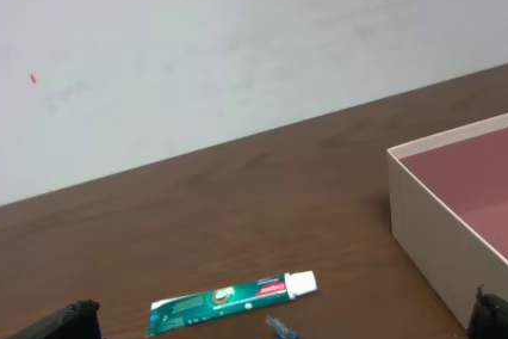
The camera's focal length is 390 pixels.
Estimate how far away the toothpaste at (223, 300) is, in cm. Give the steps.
Physical span ≈ 14.3 cm
Edges: (150, 319), (314, 277)
Span in pixels = √((314 − 150)² + (319 − 277)²) = 169 px
Depth = focal length × physical span ÷ span in pixels = 390 × 14.3 ÷ 169 = 33.0 cm
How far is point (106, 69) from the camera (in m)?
0.532
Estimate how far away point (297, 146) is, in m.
0.559
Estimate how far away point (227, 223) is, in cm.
43.3
